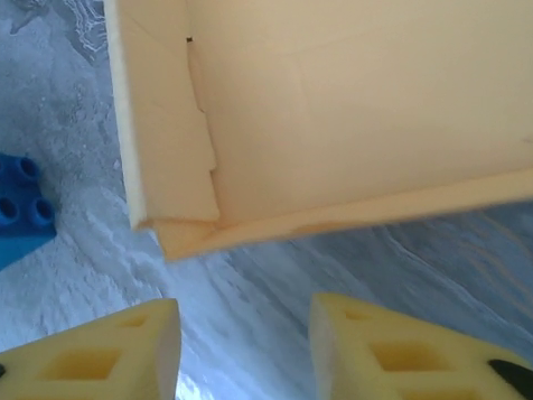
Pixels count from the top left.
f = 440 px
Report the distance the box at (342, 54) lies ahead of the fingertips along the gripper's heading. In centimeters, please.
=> Approx. 6.4 cm.
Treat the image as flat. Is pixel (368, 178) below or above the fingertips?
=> Above.
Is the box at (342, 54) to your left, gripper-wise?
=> No.
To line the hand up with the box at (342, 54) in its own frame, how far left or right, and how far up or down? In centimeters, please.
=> 3.0 cm to the right, then 4.1 cm up.
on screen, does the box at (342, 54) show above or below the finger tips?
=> Above.
